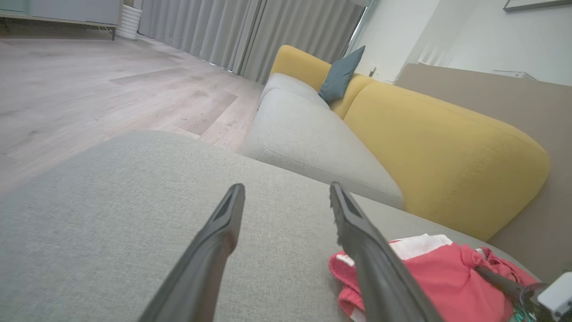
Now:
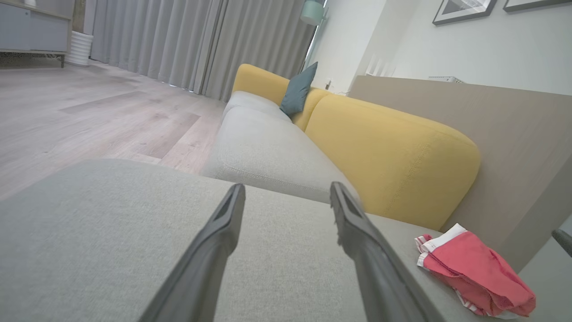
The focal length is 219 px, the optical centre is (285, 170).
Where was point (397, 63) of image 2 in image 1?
[455, 53]
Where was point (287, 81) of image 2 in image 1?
[328, 65]
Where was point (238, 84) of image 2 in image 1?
[277, 66]
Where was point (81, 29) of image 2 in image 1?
[131, 3]
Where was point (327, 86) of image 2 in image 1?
[371, 73]
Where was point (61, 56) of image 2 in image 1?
[113, 29]
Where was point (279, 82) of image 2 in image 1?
[319, 66]
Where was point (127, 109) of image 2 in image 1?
[170, 85]
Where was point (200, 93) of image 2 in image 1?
[238, 73]
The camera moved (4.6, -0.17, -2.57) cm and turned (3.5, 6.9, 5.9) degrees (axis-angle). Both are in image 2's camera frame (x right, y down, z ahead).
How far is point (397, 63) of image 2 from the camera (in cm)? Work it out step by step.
Match in image 1: (455, 53)
Lens distortion: too large to triangulate
Depth: about 180.3 cm
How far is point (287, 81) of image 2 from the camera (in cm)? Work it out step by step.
Match in image 1: (328, 65)
Lens distortion: small
Corrected for the turn = (328, 65) rotated by (-3.5, -6.9, -5.9) degrees = (291, 80)
Parallax in x = 291 - 287 = 4 px, too small to triangulate
Depth: about 283.8 cm
